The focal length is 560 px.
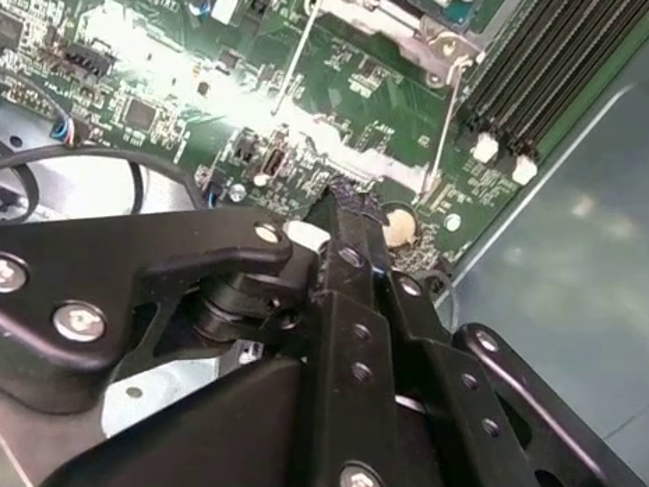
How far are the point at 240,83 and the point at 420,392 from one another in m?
0.166

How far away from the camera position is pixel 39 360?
0.063 metres

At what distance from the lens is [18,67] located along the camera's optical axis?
8.72 inches

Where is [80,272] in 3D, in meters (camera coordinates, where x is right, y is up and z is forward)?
(-0.034, -0.004, 0.076)

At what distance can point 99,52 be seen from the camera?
219 millimetres

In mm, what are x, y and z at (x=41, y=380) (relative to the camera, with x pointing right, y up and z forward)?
(-33, -16, 64)

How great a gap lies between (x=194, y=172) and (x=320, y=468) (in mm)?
202

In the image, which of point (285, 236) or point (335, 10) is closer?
point (285, 236)

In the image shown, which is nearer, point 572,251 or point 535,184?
point 572,251

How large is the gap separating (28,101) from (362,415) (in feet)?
0.717

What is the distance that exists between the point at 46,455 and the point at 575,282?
18.4 centimetres

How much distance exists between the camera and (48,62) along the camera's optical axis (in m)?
0.220

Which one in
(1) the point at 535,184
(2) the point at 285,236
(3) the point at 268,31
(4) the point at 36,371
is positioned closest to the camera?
(4) the point at 36,371

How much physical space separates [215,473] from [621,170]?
0.634 feet

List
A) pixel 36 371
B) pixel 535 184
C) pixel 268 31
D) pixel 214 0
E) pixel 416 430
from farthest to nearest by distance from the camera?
pixel 535 184 > pixel 268 31 > pixel 214 0 > pixel 416 430 > pixel 36 371

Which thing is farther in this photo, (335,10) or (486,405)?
(335,10)

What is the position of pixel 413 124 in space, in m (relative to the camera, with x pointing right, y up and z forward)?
(0.038, 0.050, 0.236)

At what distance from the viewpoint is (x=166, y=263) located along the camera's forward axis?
0.090 meters

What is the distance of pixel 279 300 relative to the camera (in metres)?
0.113

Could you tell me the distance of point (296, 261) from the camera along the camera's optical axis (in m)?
0.124

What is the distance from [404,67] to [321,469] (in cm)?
19.1

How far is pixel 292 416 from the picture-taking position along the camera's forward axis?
0.248 ft

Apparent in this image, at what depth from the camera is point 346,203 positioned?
0.511 feet
